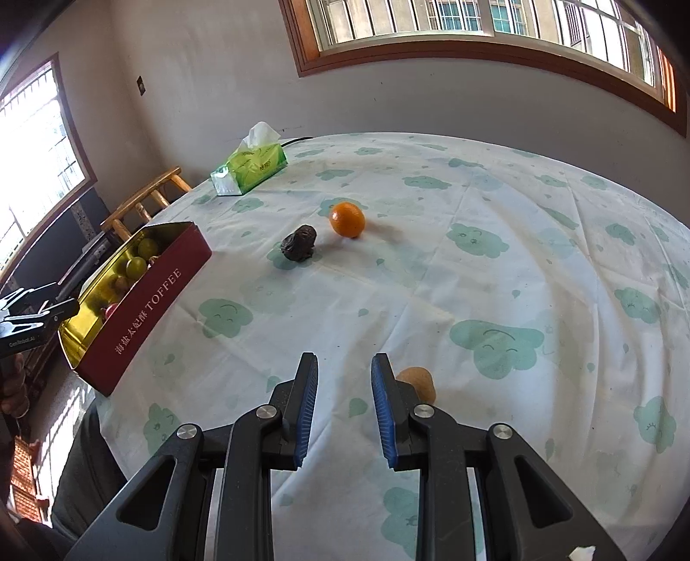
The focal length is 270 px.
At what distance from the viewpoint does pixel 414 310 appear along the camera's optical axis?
0.634 ft

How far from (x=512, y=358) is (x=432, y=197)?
0.741 feet

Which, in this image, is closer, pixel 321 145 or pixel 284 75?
pixel 321 145

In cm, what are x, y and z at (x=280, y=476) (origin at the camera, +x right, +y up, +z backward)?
(-3.7, -10.7, -12.5)

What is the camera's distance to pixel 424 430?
0.070m

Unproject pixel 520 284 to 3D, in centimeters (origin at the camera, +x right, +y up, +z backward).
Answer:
(14.7, 0.7, -18.6)

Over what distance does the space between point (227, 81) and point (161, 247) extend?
1.289 m

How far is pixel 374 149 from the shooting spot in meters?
0.472

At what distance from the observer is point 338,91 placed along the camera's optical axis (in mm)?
829

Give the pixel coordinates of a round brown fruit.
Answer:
[417,381]

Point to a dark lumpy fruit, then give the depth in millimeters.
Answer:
[299, 248], 246 millimeters

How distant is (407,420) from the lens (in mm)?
73

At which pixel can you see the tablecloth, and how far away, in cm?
(474, 268), 21.0 cm

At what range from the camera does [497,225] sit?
0.242 meters

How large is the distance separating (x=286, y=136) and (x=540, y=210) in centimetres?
123.0

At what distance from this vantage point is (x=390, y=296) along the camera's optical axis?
8.15 inches

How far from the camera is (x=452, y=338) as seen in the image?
170 millimetres

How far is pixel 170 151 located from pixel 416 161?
243.7 cm

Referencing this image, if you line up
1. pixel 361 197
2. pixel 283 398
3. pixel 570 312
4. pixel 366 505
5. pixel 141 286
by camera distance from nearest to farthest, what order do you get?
pixel 283 398 < pixel 366 505 < pixel 570 312 < pixel 141 286 < pixel 361 197

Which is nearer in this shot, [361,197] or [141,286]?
[141,286]
